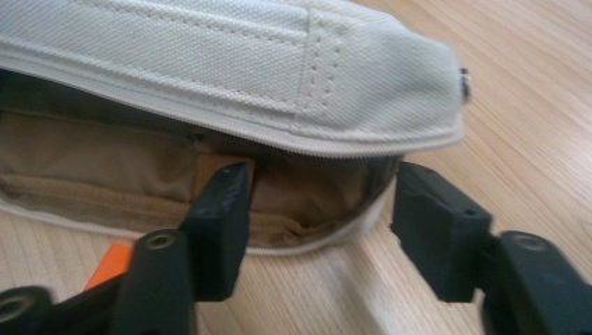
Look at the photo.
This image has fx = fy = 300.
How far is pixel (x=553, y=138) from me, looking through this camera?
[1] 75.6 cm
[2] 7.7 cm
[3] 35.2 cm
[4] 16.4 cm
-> 4
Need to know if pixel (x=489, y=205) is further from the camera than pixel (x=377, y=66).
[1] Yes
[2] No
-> 1
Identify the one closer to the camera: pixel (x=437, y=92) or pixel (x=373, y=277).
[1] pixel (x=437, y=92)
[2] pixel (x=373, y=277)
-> 1
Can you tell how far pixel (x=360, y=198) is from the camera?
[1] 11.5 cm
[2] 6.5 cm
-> 1
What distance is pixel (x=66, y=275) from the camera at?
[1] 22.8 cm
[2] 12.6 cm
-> 2
